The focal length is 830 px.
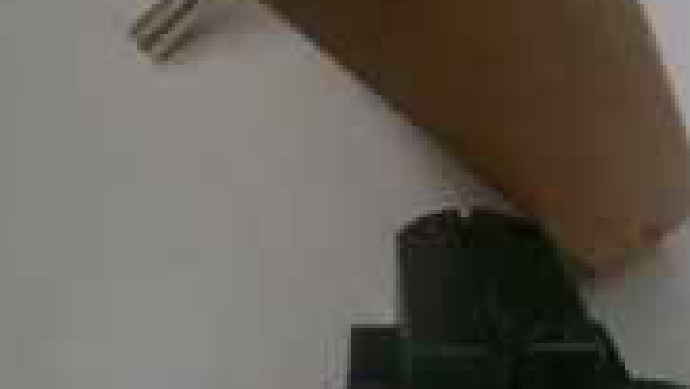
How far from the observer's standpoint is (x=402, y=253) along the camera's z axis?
94mm

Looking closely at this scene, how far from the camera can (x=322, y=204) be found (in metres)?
0.145

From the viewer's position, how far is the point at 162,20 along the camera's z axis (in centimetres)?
16.5

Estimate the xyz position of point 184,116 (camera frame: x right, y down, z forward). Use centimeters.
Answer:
(-2.9, -1.4, 15.7)

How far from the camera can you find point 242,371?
0.132m

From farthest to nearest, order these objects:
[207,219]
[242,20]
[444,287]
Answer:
[242,20], [207,219], [444,287]

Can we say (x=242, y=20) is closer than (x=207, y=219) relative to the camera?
No

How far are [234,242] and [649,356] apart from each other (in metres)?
0.071

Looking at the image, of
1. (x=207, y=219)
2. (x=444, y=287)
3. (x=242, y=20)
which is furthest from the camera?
(x=242, y=20)

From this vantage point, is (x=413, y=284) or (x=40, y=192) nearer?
(x=413, y=284)

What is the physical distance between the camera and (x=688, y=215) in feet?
0.439

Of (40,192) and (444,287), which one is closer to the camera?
(444,287)

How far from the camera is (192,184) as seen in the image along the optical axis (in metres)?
0.149

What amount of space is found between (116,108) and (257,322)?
0.052 m

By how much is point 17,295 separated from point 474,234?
8.4cm

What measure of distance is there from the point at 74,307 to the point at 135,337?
0.012 metres

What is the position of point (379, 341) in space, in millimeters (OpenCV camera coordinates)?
(4, 16, 88)

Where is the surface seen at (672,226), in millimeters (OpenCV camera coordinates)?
(53, 5, 131)

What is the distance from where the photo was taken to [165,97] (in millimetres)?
159

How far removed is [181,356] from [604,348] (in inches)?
3.10

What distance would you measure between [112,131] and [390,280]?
60 mm

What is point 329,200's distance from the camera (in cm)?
14.5

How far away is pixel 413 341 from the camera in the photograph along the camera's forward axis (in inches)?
3.01
